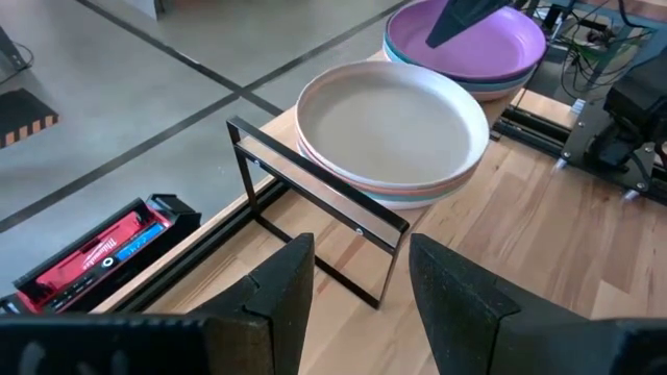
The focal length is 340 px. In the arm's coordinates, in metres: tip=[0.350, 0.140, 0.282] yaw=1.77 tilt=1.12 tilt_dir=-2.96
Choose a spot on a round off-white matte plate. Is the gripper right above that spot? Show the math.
Round off-white matte plate: at (392, 126)
Where the gripper would land: below the picture
Gap right in the picture ≈ 0.052 m
Gap up in the picture ≈ 0.232 m
Picture right, in the arm's axes = (cos(yaw), sin(yaw)) = (cos(1.77), sin(1.77)) = (-0.198, 0.980)
Picture up, in the arm's axes = (-sin(yaw), cos(yaw)) = (-0.980, -0.198)
Move = gap right * picture right + gap up * picture up = 0.052 * (-0.198, 0.980) + 0.232 * (-0.980, -0.198) = (-0.238, 0.005) m
Target = tip + move = (0.350, 0.140) + (-0.238, 0.005) = (0.112, 0.145) m
Length of the move = sqrt((-0.238)^2 + 0.005^2) = 0.238 m
Lined up (within 0.02 m)? 0.238 >= 0.02, so no
